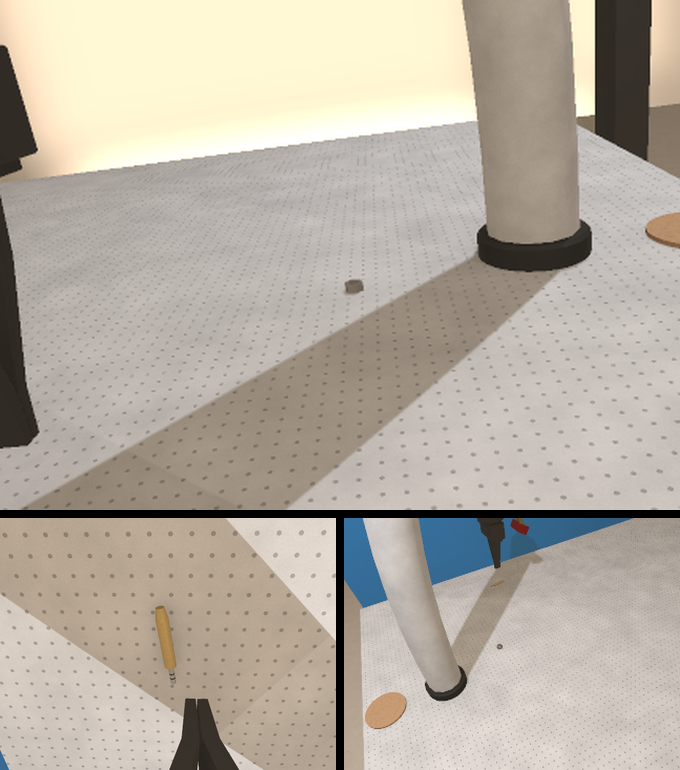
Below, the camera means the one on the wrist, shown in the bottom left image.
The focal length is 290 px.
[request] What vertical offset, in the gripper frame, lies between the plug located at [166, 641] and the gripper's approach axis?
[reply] Around 0.2cm up, I think.
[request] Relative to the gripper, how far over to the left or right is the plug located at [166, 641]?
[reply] 1.3cm to the left, more or less.
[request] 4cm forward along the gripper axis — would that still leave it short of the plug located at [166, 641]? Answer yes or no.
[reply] Yes.
